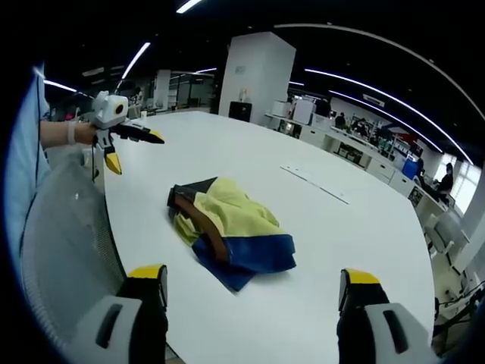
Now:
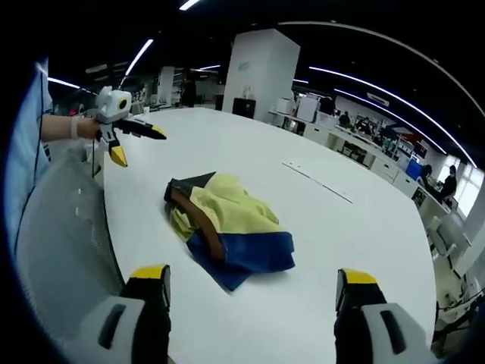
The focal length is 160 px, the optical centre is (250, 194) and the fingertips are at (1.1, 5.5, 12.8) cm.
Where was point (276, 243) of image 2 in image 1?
[278, 244]
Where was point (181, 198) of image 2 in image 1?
[185, 203]
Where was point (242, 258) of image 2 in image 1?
[246, 260]
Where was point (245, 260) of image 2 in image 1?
[248, 262]
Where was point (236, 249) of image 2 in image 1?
[241, 251]
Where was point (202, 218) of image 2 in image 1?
[207, 223]
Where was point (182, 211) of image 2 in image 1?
[186, 217]
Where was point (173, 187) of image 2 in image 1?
[177, 193]
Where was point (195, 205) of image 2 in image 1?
[199, 210]
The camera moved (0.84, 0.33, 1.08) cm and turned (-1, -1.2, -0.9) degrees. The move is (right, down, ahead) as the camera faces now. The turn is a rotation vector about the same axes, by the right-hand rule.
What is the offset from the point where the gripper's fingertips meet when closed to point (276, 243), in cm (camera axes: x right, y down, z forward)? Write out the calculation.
Same point in image 1: (278, 244)
Lens distortion: small
With the camera's turn undone = (278, 244) rotated by (1, 1.2, 0.9) degrees = (281, 242)
Disparity in x = 281 - 276 = 5 px, too small to triangulate
Estimated depth: about 22.2 cm
Right of the camera: about 3.8 cm
Down from the camera: about 7.0 cm
Offset = (right, down, depth) - fingertips = (3.8, 7.0, 22.2) - (1.1, 5.5, 12.8) = (2.7, 1.5, 9.4) cm
If I closed now, would that point be between the fingertips? no
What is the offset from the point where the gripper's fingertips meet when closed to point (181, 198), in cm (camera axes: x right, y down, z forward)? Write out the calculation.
Same point in image 1: (185, 203)
Lens distortion: small
With the camera's turn undone = (185, 203) rotated by (1, 1.2, 0.9) degrees = (189, 199)
Disparity in x = 189 - 181 = 8 px, too small to triangulate
Estimated depth: about 25.9 cm
Right of the camera: about -11.9 cm
Down from the camera: about 0.7 cm
Offset = (right, down, depth) - fingertips = (-11.9, 0.7, 25.9) - (1.1, 5.5, 12.8) = (-13.0, -4.8, 13.1) cm
If I closed now, would that point be between the fingertips? no
